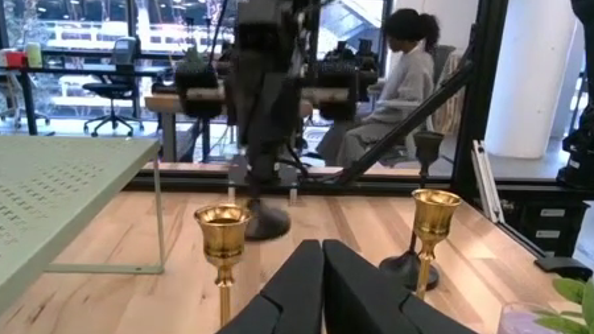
(1) I'd like to know the distance between the surface at (457, 7) and the surface at (499, 159).
[a] 8.1 feet
[b] 2.1 feet
[c] 4.1 feet
Solution: c
(2) is the surface at (28, 53) further away than 4 feet from cam
[a] Yes
[b] No
Solution: a
(3) please estimate depth for the surface at (592, 160)
[a] 5.3 feet
[b] 2.6 feet
[c] 1.9 feet
[d] 3.7 feet
Solution: b
(4) What's the range from the camera to the surface at (499, 159)?
[a] 98.7 feet
[b] 23.6 feet
[c] 48.2 feet
[d] 11.5 feet
Solution: d
(5) How far does the camera sit from the surface at (262, 299)?
[a] 0.2 feet
[b] 0.4 feet
Solution: a
